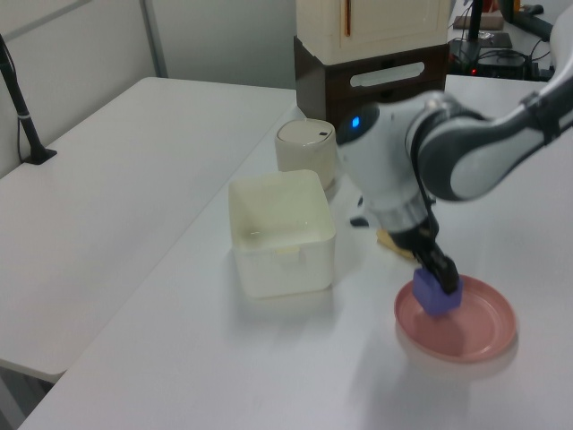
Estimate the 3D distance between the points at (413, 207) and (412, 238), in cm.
6.3
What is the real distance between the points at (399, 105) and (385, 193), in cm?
11.9
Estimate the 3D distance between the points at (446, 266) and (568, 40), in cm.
34.0
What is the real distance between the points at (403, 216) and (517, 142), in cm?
18.7
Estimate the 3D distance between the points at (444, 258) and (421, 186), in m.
0.152
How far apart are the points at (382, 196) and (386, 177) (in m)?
0.036
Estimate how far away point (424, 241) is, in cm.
81.0
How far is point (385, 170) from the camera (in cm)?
71.6
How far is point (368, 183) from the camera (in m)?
0.732
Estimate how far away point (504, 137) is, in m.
0.632
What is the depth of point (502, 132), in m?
0.632
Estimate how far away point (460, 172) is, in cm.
63.4
